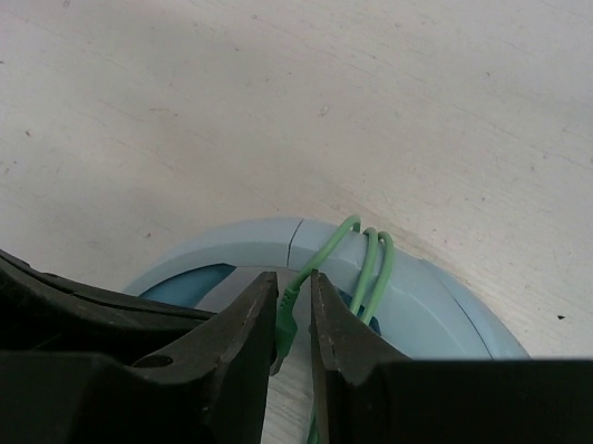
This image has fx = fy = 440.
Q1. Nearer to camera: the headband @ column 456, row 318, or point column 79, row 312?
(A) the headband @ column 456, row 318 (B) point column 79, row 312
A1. (B) point column 79, row 312

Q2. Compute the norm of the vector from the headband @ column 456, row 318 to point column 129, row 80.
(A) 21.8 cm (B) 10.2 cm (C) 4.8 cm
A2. (A) 21.8 cm

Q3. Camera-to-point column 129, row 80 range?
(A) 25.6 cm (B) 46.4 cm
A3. (A) 25.6 cm

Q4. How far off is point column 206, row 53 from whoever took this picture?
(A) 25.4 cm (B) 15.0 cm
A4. (A) 25.4 cm

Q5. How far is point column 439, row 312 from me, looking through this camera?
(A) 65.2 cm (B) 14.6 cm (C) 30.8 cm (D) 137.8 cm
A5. (B) 14.6 cm

